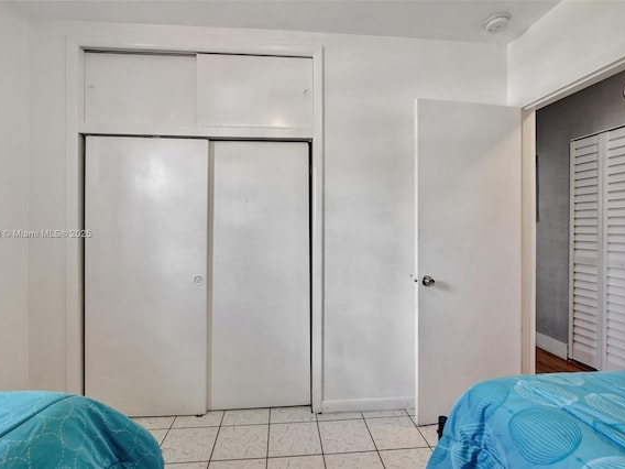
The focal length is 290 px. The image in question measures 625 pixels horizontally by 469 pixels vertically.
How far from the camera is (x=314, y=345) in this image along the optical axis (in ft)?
6.21

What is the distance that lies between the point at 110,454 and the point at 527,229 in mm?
2397

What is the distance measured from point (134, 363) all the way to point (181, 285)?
57 cm

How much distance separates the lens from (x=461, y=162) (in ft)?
5.98

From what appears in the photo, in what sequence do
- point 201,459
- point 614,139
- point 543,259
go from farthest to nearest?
1. point 543,259
2. point 614,139
3. point 201,459

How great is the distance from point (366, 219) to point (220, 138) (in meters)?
1.09

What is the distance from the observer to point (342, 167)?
1909 millimetres

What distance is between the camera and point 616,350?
2.24 metres

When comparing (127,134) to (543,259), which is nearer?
(127,134)

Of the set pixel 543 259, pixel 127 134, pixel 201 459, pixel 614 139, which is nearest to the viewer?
pixel 201 459

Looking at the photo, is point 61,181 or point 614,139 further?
point 614,139

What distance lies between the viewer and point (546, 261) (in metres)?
2.85

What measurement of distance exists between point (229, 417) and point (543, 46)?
9.70ft

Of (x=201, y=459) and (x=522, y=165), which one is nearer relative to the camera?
(x=201, y=459)

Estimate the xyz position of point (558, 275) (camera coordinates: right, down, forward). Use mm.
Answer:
(2258, 380, 2748)

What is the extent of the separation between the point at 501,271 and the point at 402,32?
1.65 m

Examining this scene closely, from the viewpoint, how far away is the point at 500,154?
6.10ft

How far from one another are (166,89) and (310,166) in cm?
105

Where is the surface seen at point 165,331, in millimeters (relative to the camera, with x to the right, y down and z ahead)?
(-943, 623, 1818)

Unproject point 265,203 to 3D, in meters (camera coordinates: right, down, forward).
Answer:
(-0.31, -0.21, 1.90)

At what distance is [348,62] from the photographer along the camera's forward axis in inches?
75.1

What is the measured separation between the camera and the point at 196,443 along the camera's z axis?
1.62 metres

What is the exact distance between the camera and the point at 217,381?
189cm
